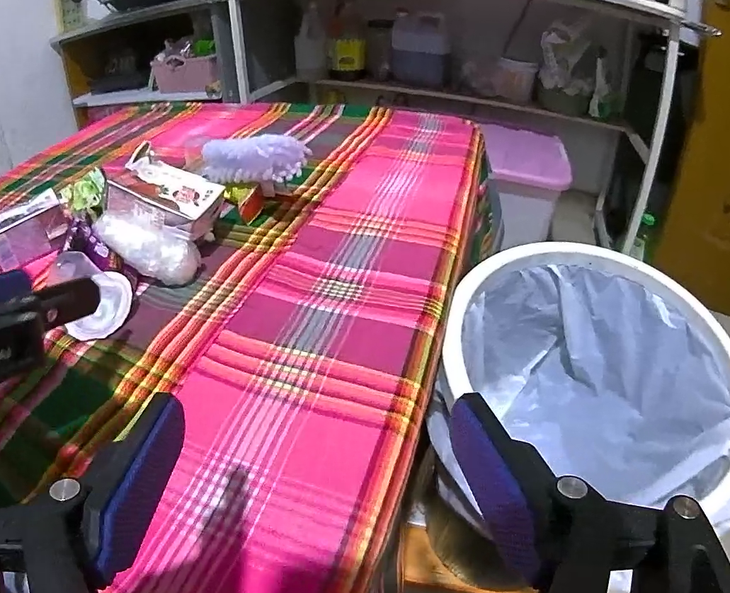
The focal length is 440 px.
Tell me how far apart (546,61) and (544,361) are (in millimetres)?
908

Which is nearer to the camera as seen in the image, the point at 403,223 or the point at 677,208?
the point at 403,223

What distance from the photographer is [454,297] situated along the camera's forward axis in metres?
0.281

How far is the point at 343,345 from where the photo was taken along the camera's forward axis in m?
0.216

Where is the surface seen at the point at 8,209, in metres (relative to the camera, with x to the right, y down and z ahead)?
(-0.388, -0.096, 0.352)

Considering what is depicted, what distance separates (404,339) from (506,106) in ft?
3.429

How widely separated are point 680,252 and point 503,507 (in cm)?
120.1

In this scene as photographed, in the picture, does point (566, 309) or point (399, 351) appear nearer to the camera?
point (399, 351)

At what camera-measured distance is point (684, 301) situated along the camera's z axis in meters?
0.290

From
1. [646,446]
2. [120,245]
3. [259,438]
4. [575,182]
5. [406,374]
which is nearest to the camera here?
[259,438]

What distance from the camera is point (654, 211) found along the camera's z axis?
3.130ft

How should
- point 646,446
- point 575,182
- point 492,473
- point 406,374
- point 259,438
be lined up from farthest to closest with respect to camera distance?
point 575,182 → point 646,446 → point 406,374 → point 259,438 → point 492,473

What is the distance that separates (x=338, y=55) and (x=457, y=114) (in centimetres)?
38.6

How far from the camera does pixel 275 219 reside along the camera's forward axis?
314 mm

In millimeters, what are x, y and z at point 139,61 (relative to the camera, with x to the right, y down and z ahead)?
(-717, -778, 1136)

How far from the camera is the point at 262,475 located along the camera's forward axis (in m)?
0.159

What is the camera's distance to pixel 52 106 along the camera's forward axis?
3.590 ft

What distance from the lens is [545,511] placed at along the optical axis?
0.071 m

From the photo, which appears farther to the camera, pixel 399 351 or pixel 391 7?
pixel 391 7

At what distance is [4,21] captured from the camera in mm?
789

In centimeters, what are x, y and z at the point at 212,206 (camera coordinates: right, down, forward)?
(-9.9, -5.9, 26.9)

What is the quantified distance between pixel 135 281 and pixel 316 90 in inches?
48.44

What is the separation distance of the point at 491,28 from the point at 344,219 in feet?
3.750
